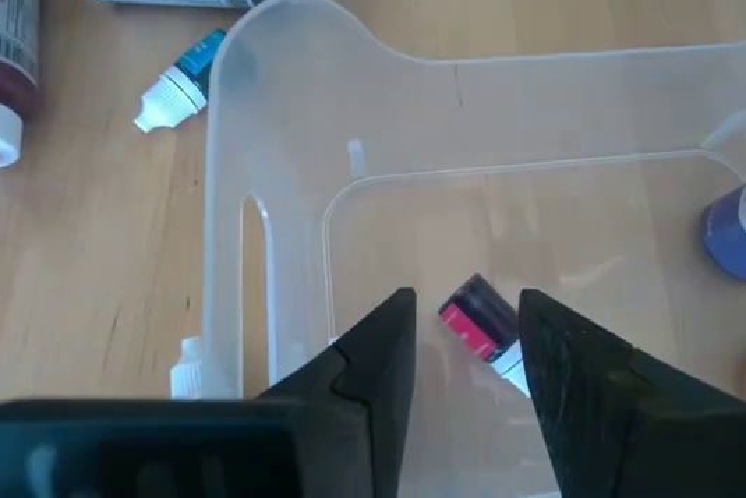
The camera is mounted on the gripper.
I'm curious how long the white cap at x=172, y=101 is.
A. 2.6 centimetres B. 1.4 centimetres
A
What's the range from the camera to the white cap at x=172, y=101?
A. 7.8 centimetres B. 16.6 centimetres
B
